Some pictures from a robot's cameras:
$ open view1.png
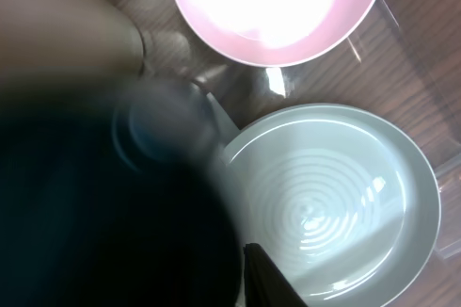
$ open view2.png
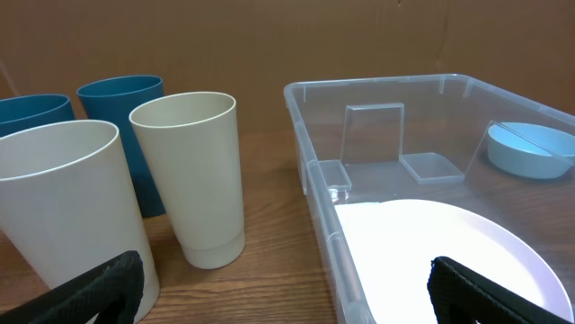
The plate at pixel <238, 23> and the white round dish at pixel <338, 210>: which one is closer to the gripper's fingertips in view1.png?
the plate
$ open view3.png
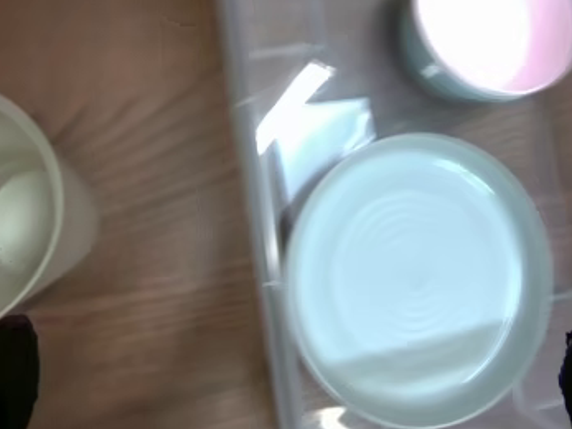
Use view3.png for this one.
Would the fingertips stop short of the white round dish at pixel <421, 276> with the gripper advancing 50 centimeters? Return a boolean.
false
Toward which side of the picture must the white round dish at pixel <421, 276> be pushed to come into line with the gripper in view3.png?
left
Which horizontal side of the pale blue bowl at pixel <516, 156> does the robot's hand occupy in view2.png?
left
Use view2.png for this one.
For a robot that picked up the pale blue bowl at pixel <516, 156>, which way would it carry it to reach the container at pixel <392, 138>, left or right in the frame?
left
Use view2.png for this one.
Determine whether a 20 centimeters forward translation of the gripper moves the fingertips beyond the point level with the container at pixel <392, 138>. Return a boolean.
false
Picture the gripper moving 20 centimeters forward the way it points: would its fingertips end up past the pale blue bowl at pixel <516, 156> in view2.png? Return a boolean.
false
